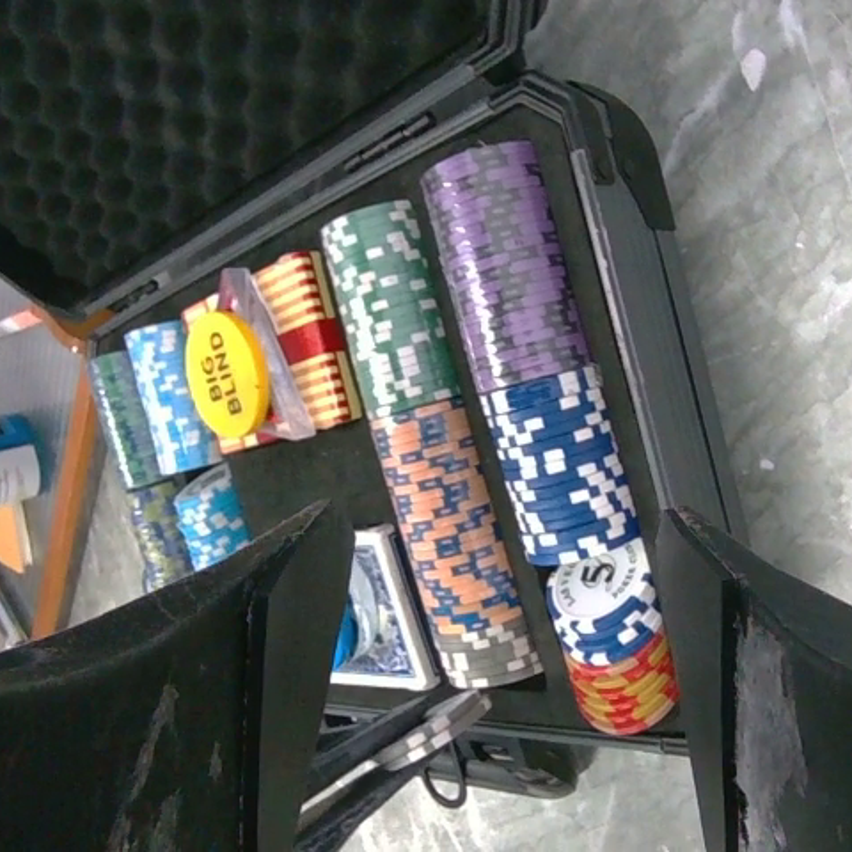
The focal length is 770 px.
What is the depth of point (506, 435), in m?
0.23
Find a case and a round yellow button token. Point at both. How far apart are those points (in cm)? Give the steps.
Case: pixel (130, 142), depth ≈ 31.8 cm
Round yellow button token: pixel (224, 354), depth ≈ 29.3 cm
Gap across the image ≈ 10.3 cm
Depth gap = 31.8 − 29.3 = 2.5 cm
Distance = √(gap across the image² + depth gap²) = √(10.3² + 2.5²) = 10.6 cm
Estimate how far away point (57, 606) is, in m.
0.63
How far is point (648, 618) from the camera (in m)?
0.23
